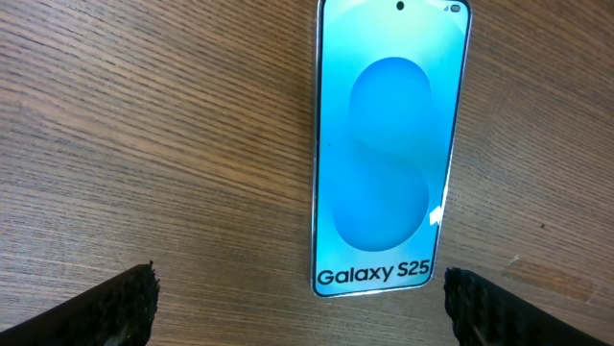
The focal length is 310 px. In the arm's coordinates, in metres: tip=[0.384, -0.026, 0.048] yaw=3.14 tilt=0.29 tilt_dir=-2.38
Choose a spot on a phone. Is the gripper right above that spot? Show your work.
Phone: pixel (393, 42)
Spot straight below the gripper: (279, 211)
Gap right in the picture ≈ 0.049 m
Gap up in the picture ≈ 0.077 m
Picture right, in the arm's axes = (cos(yaw), sin(yaw)) = (cos(3.14), sin(3.14)) = (-1.000, 0.002)
Picture up, in the arm's axes = (-sin(yaw), cos(yaw)) = (-0.002, -1.000)
Move = gap right × picture right + gap up × picture up = 0.049 × (-1.000, 0.002) + 0.077 × (-0.002, -1.000) = (-0.049, -0.077) m
New position = tip + move = (0.384, -0.026) + (-0.049, -0.077) = (0.335, -0.103) m
Length of the move = √((-0.049)² + (-0.077)²) = 0.091 m
Lined up (within 0.02 m)? 0.091 ≥ 0.02, so no
